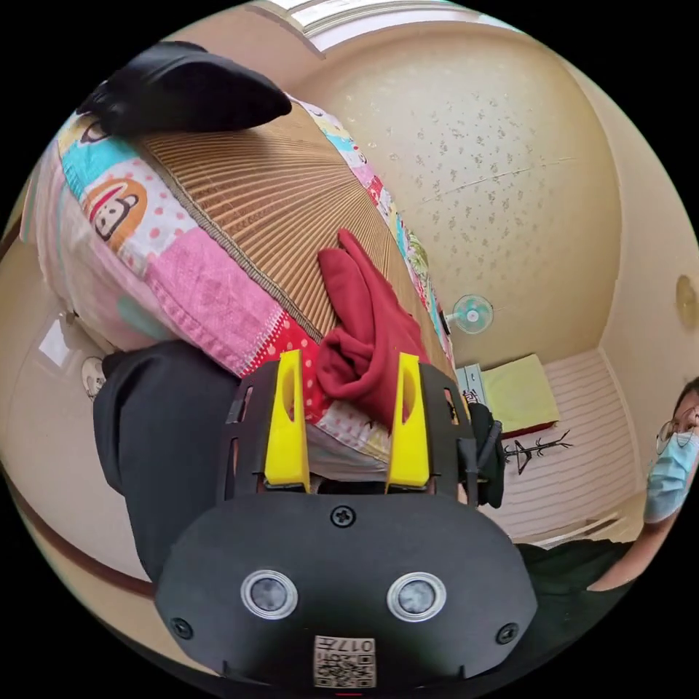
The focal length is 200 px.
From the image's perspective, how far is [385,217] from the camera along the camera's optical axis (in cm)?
93.8

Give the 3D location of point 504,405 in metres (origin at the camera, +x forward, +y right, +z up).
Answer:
(2.253, 2.006, -0.642)

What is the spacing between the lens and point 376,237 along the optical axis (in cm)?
65.8

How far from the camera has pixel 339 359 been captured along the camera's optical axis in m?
0.26

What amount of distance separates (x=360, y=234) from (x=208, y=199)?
472 mm

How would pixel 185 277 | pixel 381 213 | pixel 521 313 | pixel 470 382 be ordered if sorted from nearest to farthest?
pixel 185 277 → pixel 381 213 → pixel 521 313 → pixel 470 382

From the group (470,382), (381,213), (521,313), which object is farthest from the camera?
(470,382)

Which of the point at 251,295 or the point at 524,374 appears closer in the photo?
the point at 251,295

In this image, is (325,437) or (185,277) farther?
(325,437)

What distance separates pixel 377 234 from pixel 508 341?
8.493ft

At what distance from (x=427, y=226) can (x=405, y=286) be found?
1.16 metres

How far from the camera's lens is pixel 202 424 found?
0.447 ft

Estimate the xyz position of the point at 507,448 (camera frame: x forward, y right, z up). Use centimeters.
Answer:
(209.0, 202.1, -119.6)

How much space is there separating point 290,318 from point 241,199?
0.17 m

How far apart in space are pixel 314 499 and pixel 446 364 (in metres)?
1.49

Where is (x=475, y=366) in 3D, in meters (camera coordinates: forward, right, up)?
(2.651, 1.753, -0.143)

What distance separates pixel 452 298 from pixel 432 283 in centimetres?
30.3

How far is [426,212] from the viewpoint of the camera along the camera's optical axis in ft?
4.74

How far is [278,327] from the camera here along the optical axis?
20.5 cm

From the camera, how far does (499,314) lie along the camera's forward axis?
2.06 meters

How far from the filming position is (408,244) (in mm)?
1464

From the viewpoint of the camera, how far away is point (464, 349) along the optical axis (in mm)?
2555

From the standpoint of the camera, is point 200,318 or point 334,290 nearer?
point 200,318
